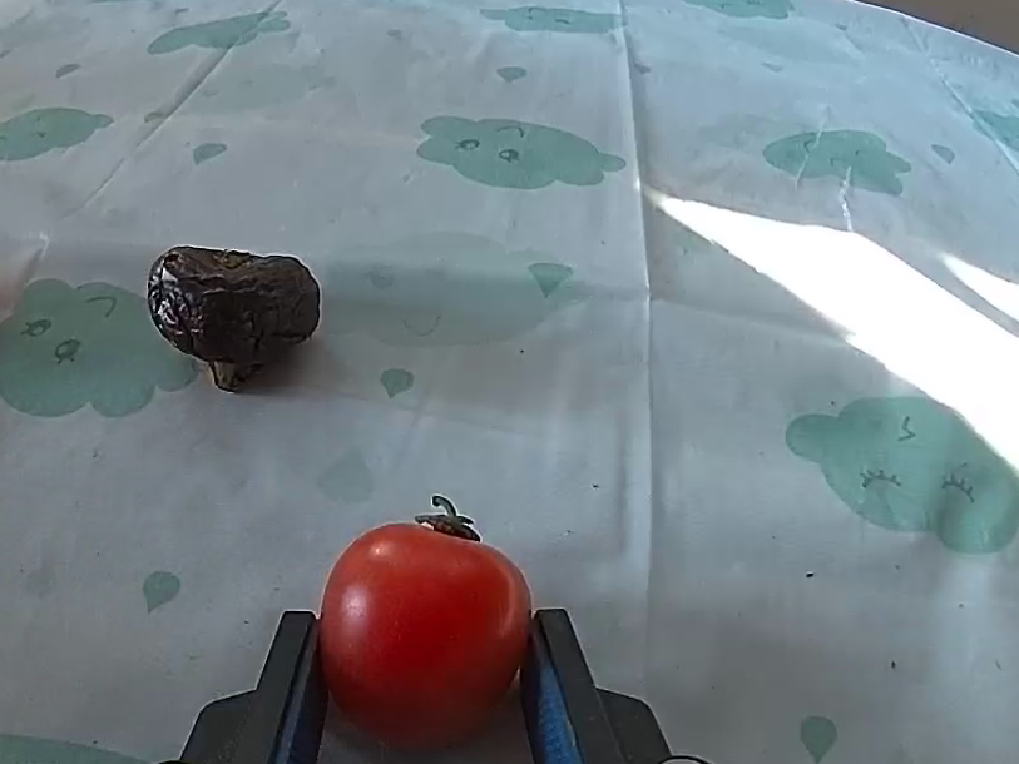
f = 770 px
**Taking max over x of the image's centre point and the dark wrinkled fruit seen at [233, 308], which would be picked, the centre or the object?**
the centre

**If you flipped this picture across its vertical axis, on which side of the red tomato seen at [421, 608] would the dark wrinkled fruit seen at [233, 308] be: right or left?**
right

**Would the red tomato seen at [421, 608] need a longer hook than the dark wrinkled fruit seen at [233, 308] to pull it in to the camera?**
no

